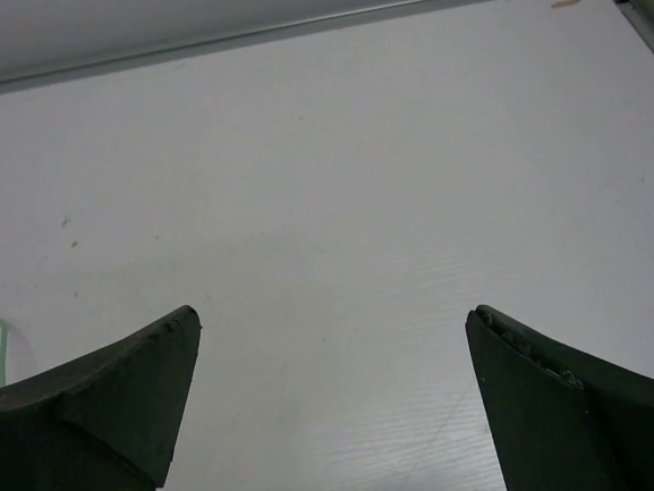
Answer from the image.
the spot at column 515, row 487 distance to camera: 10.9 centimetres
the spot at column 188, row 127 distance to camera: 42.1 centimetres
farther from lens, the spot at column 59, row 233 or the spot at column 31, row 484: the spot at column 59, row 233
